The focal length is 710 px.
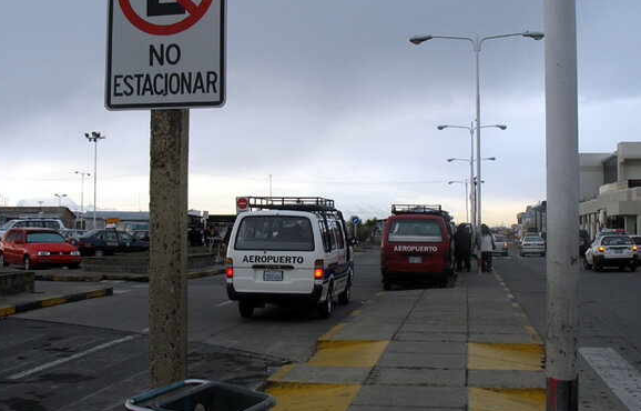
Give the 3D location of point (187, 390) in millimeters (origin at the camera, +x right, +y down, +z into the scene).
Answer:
(-586, 818, 3173)

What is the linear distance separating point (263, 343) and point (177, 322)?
7825 millimetres

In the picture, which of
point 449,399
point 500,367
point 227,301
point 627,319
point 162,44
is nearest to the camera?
point 162,44

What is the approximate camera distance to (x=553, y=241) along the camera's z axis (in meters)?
3.81

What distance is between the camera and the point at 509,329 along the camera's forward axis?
11.0m

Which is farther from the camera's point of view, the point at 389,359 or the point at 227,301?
the point at 227,301

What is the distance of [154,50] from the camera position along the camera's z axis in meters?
3.28

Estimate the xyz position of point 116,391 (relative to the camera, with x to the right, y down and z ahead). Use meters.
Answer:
(-2.18, 1.99, 7.71)

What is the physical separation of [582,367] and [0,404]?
267 inches

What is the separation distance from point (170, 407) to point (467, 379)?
5238mm

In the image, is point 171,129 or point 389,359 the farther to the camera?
point 389,359

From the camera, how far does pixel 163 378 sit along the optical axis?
131 inches

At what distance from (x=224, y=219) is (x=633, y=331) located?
1609 inches

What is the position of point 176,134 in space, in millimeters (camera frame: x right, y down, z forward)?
(-666, -327, 3325)

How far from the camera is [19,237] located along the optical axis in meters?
27.6

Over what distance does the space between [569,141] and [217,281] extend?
64.9 ft

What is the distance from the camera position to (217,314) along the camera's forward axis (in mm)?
14266

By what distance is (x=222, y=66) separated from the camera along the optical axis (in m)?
3.19

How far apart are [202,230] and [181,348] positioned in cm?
4686

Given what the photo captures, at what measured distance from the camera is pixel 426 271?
1928 centimetres

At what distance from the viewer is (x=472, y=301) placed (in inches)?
577

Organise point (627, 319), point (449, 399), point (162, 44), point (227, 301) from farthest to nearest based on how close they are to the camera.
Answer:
point (227, 301)
point (627, 319)
point (449, 399)
point (162, 44)

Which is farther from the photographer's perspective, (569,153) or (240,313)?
(240,313)
